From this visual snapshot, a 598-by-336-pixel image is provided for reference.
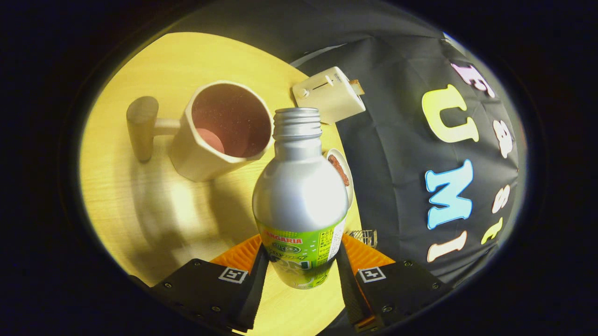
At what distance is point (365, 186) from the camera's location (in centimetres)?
67.3

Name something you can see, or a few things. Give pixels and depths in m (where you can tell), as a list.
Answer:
- cream faceted cup (220, 133): 0.188 m
- table (140, 210)
- little round dish (342, 173)
- bottle (300, 196): 0.077 m
- small cream toaster (330, 94): 0.344 m
- wooden peg handle (141, 126)

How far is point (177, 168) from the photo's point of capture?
0.484 feet

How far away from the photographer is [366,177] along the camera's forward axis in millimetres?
667

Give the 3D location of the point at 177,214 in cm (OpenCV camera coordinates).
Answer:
(-16.7, 6.1, 14.5)

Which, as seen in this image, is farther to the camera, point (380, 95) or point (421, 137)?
point (380, 95)

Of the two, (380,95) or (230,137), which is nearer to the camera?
(230,137)

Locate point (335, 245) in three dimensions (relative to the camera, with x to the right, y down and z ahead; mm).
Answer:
(24, 61, 99)

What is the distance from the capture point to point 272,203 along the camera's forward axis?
3.14 inches

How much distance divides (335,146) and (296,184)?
0.52 meters

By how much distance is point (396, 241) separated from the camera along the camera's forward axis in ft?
1.95

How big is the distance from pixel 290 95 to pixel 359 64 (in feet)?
1.93

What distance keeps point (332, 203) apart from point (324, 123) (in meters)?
0.54

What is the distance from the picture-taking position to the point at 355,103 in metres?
0.38

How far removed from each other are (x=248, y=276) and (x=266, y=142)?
129 millimetres

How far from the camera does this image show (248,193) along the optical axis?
24.6 cm

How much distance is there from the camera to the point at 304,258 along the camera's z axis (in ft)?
0.30

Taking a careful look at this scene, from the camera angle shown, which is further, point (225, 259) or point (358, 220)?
point (358, 220)
